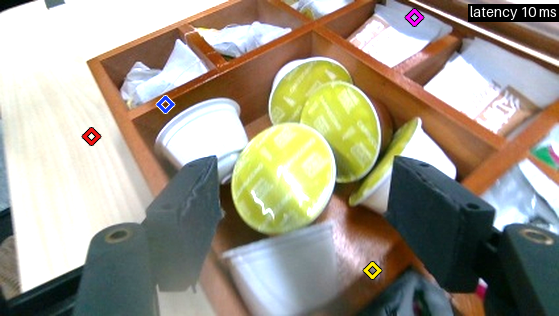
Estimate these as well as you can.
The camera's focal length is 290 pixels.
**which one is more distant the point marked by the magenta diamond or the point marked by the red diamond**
point marked by the red diamond

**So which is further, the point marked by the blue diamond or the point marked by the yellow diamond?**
point marked by the blue diamond

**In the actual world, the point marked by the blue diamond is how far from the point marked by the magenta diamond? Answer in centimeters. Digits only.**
16.2

